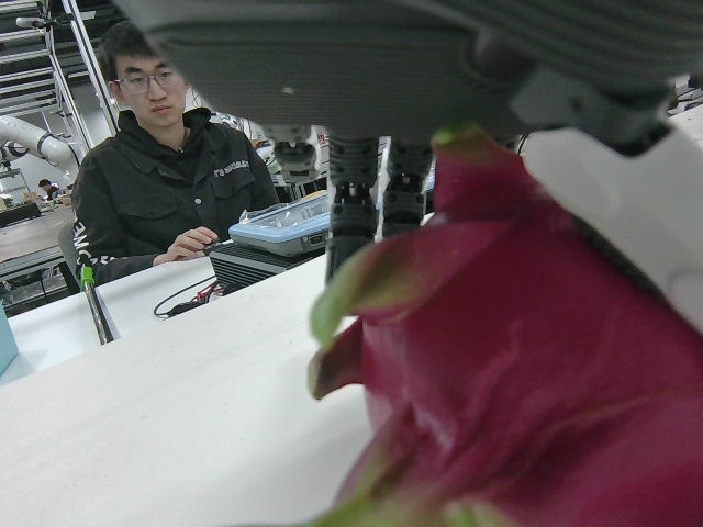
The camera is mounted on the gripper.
Query: Do you have the fruit in sight? (yes/no)
Result: Yes.
Query: What distance separates the spot at pixel column 177, row 418 from the camera? I need it in m. Round it. Digits only.
Result: 0.27
